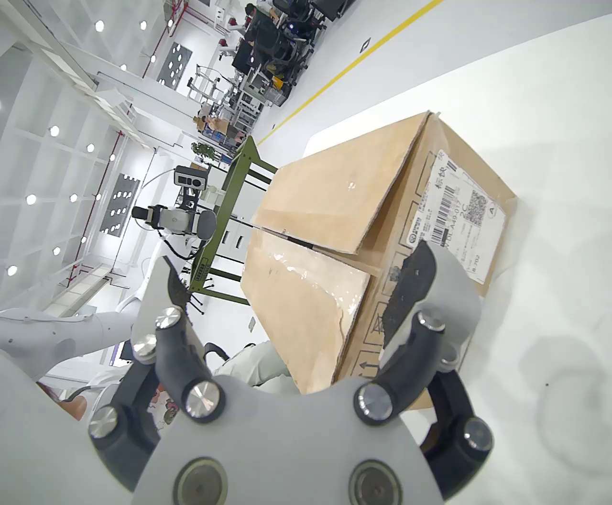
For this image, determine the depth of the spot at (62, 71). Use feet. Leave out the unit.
13.0
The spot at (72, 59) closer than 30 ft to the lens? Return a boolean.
true
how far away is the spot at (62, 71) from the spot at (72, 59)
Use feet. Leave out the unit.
1.5
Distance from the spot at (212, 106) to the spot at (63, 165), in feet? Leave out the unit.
12.0
